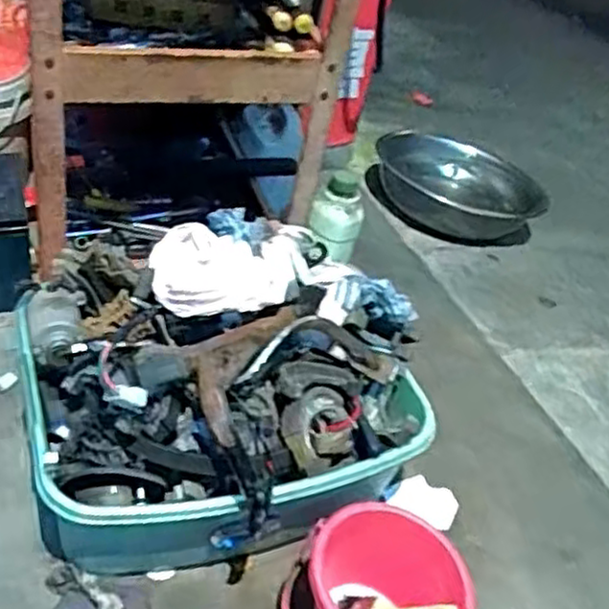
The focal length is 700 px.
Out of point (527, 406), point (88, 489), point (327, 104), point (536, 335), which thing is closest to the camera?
point (88, 489)

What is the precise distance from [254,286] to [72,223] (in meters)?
0.431

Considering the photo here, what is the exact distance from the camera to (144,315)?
28.43 inches

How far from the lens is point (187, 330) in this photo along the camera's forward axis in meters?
0.721

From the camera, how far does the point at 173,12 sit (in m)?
0.868

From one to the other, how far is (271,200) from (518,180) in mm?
722

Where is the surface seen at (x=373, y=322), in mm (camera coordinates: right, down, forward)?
(78, 19, 840)

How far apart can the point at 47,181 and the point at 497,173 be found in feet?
3.746

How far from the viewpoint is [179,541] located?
0.736 m

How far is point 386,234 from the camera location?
1384 millimetres

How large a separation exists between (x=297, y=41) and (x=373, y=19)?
19.83 inches

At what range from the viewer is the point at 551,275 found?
147.9 centimetres

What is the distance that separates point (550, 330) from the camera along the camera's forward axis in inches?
51.98

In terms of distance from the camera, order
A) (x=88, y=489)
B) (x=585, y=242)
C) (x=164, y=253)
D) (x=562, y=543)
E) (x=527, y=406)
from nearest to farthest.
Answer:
(x=88, y=489) → (x=164, y=253) → (x=562, y=543) → (x=527, y=406) → (x=585, y=242)

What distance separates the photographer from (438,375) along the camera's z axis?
1.081 m

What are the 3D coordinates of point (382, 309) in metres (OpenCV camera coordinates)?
(0.087, 0.003, 0.831)

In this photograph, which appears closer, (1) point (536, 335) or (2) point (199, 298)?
(2) point (199, 298)

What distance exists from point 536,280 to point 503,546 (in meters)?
0.652

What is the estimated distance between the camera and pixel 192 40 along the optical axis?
32.74 inches

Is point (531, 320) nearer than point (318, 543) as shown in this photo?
No

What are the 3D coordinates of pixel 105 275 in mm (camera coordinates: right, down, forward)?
(-238, -34, 815)

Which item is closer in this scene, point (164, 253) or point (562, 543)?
point (164, 253)
